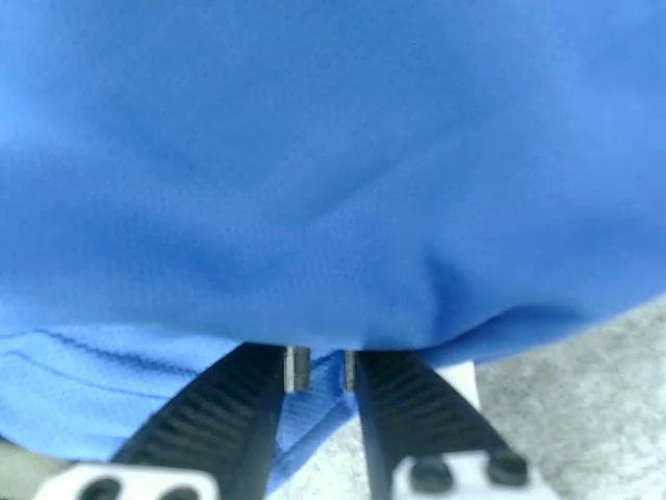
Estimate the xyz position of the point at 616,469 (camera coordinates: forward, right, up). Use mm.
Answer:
(154, 94, -72)

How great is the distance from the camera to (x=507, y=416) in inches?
5.47

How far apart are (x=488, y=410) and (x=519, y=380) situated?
14 mm

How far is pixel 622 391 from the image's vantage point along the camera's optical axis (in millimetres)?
136

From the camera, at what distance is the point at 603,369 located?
0.430ft

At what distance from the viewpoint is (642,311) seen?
12.1 cm

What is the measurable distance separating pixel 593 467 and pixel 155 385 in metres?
0.139

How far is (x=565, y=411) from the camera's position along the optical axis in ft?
0.457

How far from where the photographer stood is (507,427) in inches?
5.56

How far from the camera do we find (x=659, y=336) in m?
0.125

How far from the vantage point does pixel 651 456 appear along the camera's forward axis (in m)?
0.152

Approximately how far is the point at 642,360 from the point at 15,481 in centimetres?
18.3

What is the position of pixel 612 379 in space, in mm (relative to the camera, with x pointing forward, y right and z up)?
(133, 79, -36)

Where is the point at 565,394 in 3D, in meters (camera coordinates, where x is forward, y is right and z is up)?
(0.136, 0.067, -0.041)

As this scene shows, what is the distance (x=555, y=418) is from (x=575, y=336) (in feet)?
0.105

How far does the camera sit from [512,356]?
127mm
